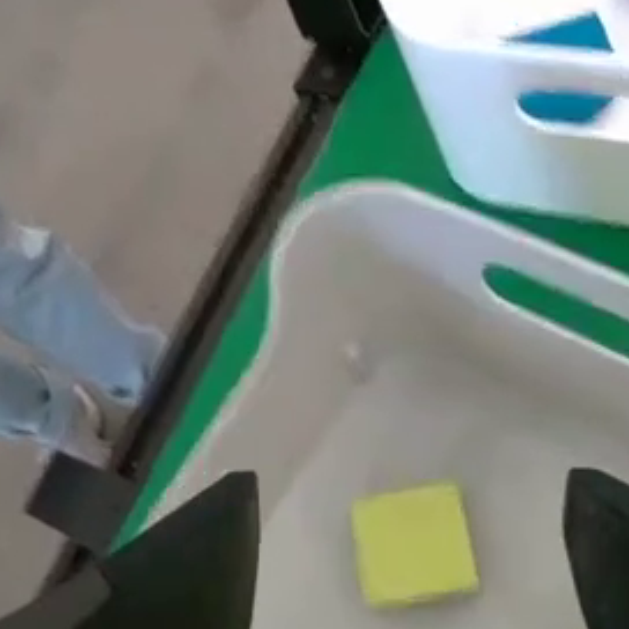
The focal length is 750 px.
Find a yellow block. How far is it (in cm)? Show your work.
Pixel: (412, 542)
Edge pixels: (357, 557), (468, 534)
Apparent size = √((468 − 357)² + (557 − 534)²) = 113 px
True size ≈ 3.1 cm
Depth = focal length × true size ÷ apparent size = 750 × 3.1 ÷ 113 = 20.6 cm
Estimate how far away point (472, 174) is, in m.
0.240
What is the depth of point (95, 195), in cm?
128.0
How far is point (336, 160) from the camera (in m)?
0.282
